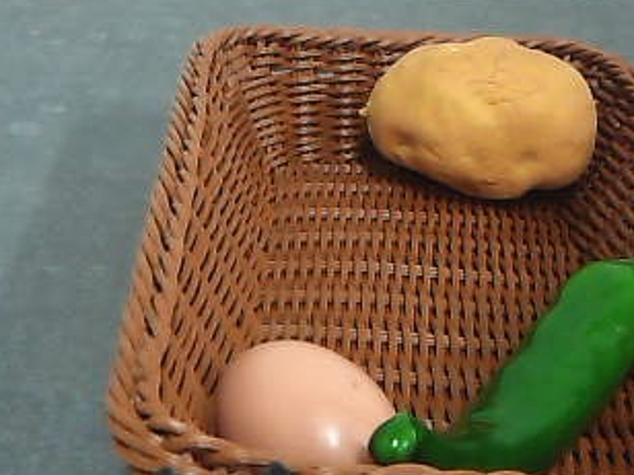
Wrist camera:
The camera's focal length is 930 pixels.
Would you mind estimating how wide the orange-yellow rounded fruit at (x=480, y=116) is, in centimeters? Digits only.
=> 9
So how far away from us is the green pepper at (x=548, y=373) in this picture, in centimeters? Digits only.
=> 27
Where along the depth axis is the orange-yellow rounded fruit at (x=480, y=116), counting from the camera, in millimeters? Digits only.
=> 370
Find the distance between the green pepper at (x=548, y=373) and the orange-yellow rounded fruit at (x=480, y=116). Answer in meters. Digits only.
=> 0.13
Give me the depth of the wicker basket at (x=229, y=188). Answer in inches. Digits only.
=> 14
